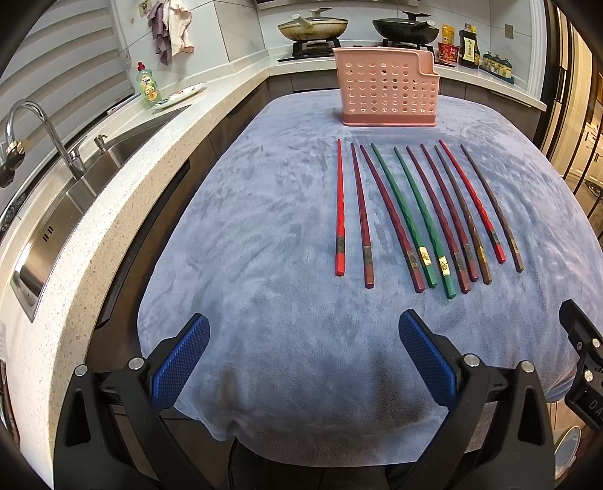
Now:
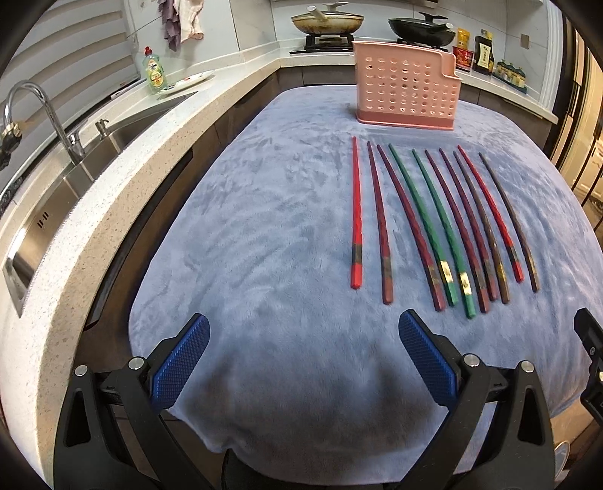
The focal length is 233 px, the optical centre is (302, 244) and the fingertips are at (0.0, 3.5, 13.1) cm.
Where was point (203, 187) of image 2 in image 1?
[201, 195]
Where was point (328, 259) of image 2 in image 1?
[314, 251]
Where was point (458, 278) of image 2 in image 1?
[437, 262]
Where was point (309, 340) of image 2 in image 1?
[299, 324]
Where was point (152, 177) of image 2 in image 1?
[154, 188]
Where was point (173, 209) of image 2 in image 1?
[174, 216]
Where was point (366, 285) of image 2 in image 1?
[349, 273]
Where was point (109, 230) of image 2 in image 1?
[117, 237]
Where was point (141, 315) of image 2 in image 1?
[149, 312]
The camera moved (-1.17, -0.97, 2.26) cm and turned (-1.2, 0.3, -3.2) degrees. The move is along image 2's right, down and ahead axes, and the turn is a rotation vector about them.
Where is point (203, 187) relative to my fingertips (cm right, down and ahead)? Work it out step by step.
In image 1: (201, 195)
Lens distortion: small
Without the rotation = (201, 195) rotated by (1.2, -0.3, 3.2) degrees = (202, 184)
Shift in y = 184 - 187 = -3 px, too small to triangulate
Estimated depth ≈ 28.4 cm
Right of the camera ≈ -13.2 cm
Down from the camera ≈ -7.6 cm
Offset = (right, down, depth) - fingertips = (-13.2, -7.6, 28.4) - (0.0, 3.5, 13.1) = (-13.2, -11.1, 15.3) cm
Between the fingers? no
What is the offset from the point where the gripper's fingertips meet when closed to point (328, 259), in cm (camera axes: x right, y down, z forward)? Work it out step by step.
In image 1: (314, 251)
Lens distortion: small
Without the rotation = (314, 251) rotated by (1.2, -0.3, 3.2) degrees = (312, 247)
Shift in x = 312 - 328 = -16 px
Pixels from centre = 312 - 302 = 10 px
Depth = (focal length * move right - pixels from centre * move ahead) / shift = (233 * (-1.17) - 10 * 2.26) / (-16) = (-272.61 - 22.6) / (-16) = -295.21 / (-16) = 18.5 cm
Right of the camera = (x - centre x) * depth / focal length = (328 - 302) * 18.5 / 233 = 2.1 cm
Down from the camera = (y - centre y) * depth / focal length = (259 - 244) * 18.5 / 233 = 1.2 cm
Offset = (right, down, depth) - fingertips = (2.1, 1.2, 18.5) - (0.0, 3.5, 13.1) = (2.1, -2.3, 5.4) cm
Between the fingers? no
